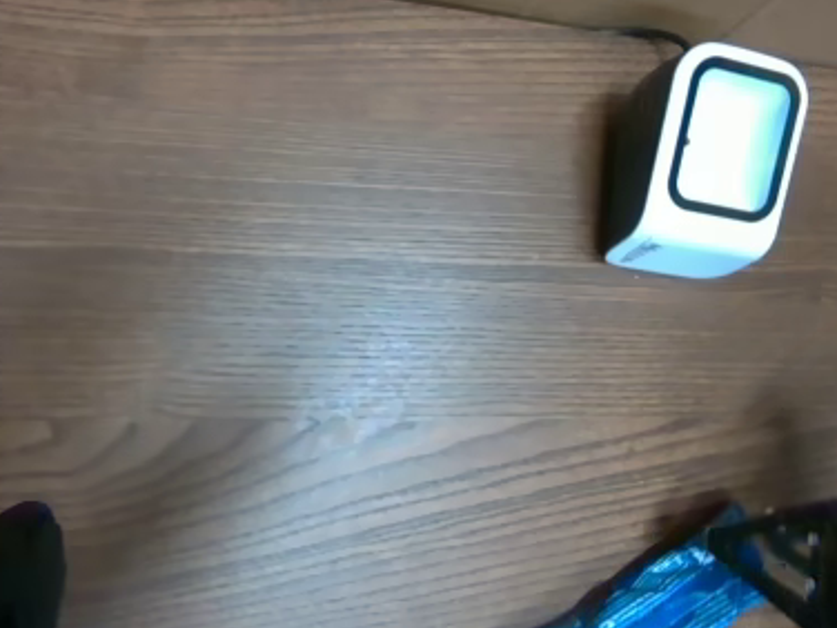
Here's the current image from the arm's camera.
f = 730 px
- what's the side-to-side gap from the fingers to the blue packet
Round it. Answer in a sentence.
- The left-right offset of the blue packet with respect to the end effector is 5 inches right.
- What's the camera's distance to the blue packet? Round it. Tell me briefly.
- The scene depth at the blue packet is 16 inches.
